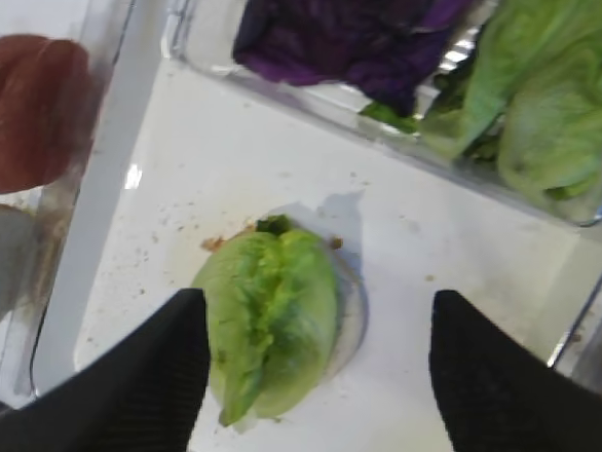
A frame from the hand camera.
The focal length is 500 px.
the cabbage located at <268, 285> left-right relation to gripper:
left
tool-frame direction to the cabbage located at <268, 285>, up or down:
down
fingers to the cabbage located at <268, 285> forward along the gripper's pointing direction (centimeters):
10
